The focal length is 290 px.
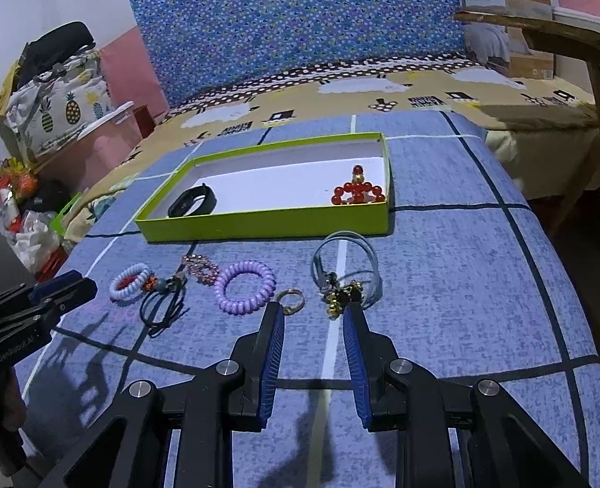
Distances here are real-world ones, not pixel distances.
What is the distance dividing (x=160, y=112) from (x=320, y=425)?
1786 millimetres

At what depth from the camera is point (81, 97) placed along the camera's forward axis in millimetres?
814

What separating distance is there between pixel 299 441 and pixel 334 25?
1.541m

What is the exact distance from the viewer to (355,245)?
24.0 centimetres

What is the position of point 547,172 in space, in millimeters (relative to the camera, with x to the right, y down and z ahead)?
(595, -171, 497)

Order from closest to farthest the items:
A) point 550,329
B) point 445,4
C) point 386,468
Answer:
point 386,468 → point 550,329 → point 445,4

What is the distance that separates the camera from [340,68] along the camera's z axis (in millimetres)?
1197

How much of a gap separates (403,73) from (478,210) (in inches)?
42.15

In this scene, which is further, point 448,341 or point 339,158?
point 339,158

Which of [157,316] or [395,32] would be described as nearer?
[157,316]

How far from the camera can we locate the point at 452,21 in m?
0.998

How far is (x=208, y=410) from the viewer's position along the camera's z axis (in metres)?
0.061

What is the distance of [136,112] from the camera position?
125.5 cm

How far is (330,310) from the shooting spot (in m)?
0.196

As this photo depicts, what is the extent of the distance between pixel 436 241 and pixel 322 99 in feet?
2.625

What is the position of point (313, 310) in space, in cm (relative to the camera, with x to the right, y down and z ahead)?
(0.9, 4.7, 20.2)

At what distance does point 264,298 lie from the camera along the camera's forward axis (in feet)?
0.710

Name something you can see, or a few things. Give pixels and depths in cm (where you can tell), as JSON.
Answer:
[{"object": "pale blue coil tie", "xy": [130, 283]}, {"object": "beaded clip", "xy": [200, 269], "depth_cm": 26.2}, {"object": "black cord necklace", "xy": [165, 302]}, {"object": "green tray", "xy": [266, 226], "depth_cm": 26.1}, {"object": "red bead bracelet", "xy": [359, 193]}, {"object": "purple coil tie", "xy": [245, 286]}]
